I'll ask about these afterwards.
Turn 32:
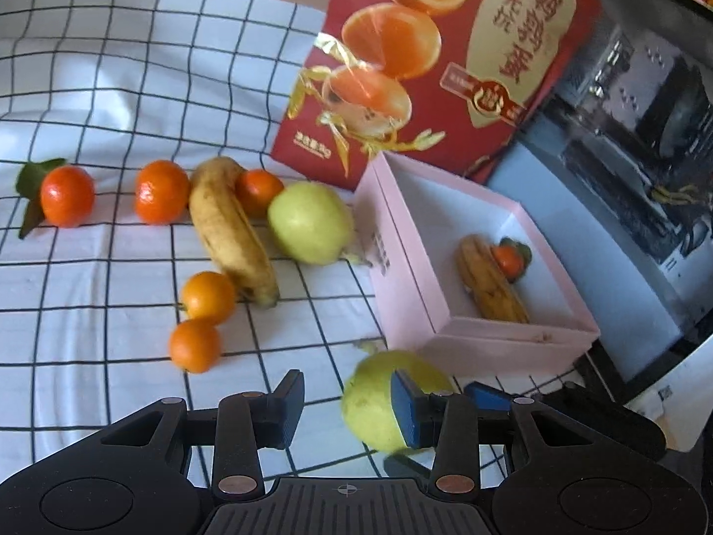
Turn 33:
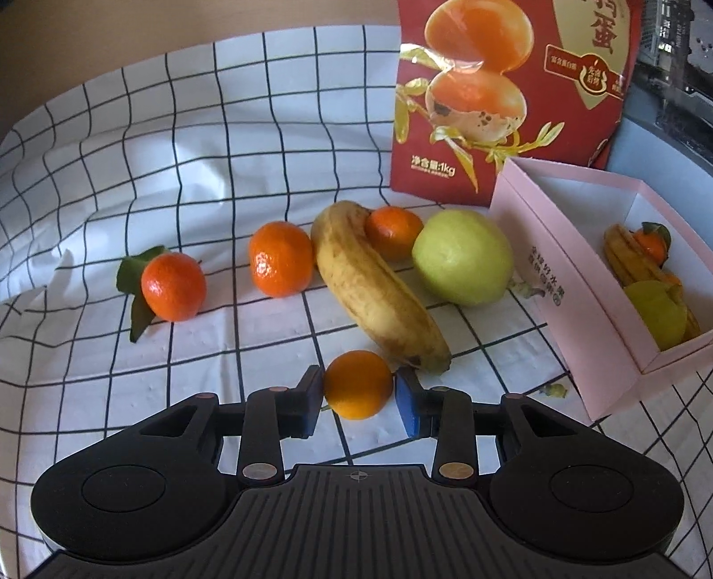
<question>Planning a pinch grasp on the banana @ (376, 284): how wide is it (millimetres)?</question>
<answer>35</answer>
